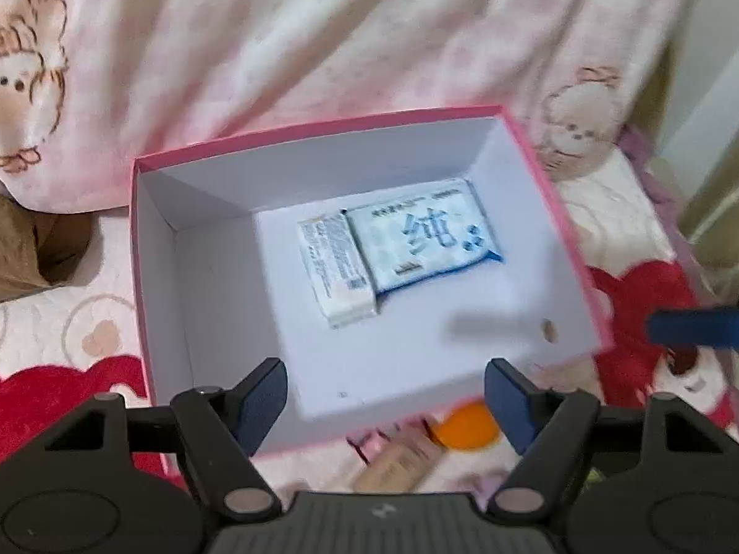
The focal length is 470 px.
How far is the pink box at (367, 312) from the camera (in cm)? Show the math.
Real span ≈ 22.8 cm
Endpoints: (323, 122), (392, 420)
Span in the image = sqrt((392 - 323)^2 + (420 - 122)^2) = 306 px
Depth = focal length * real span / span in the image = 470 * 22.8 / 306 = 35.0 cm
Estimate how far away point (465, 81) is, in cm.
34.2
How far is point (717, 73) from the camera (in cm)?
68.0
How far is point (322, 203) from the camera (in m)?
0.401
